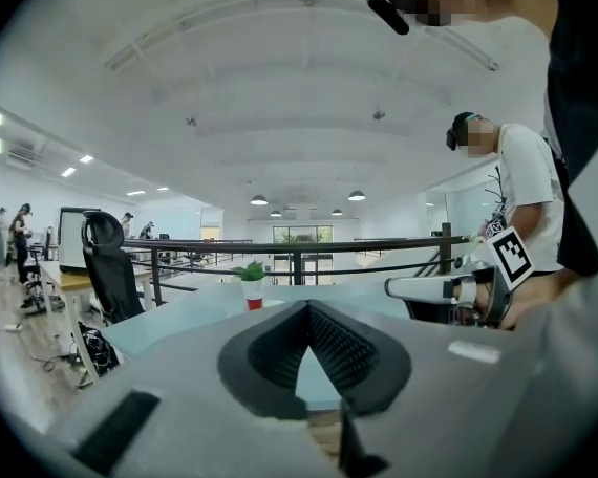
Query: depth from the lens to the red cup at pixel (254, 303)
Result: Roughly 58.4 cm from the viewpoint.
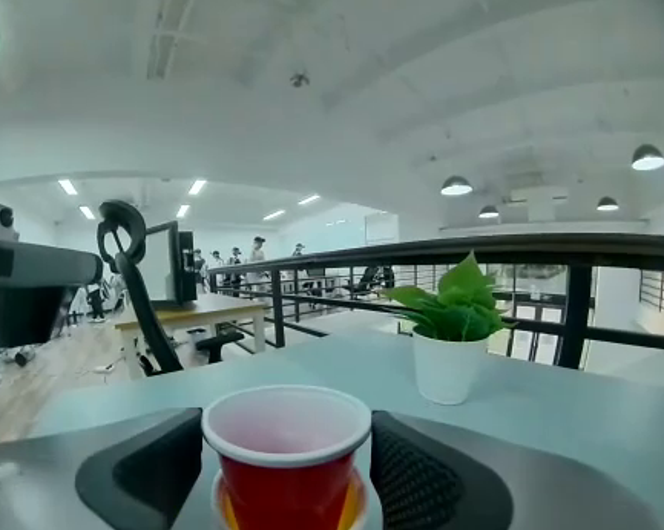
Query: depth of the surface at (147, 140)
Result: Roughly 203.0 cm from the viewpoint.
